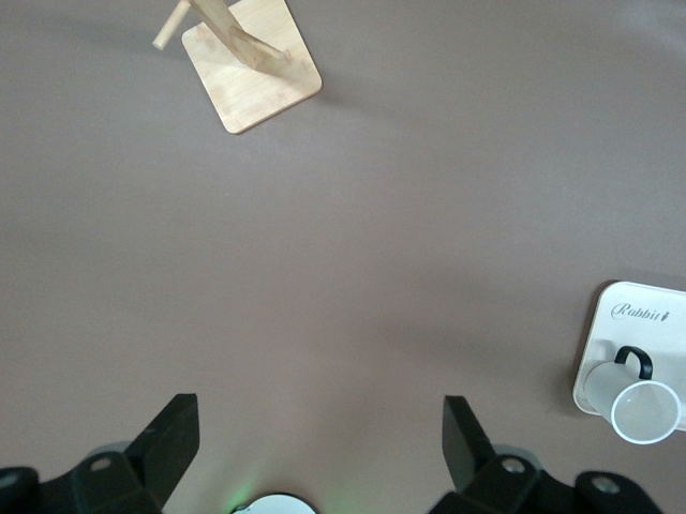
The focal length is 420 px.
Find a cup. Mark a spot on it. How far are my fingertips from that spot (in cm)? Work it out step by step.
Where the fingertips would meet: at (320, 418), depth ≈ 16.4 cm
Cup: at (641, 407), depth ≈ 63.1 cm
Ahead = object depth − fingertip depth = 63.1 − 16.4 = 46.7 cm
Right of the fingertips ≈ 46.2 cm
Down from the fingertips ≈ 16.1 cm
Distance = √(ahead² + right² + down²) = √(46.7² + 46.2² + 16.1²) = 67.6 cm
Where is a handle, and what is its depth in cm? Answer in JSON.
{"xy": [646, 364], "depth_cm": 59.0}
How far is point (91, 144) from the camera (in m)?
0.642
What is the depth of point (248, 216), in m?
0.649
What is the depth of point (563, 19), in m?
0.591
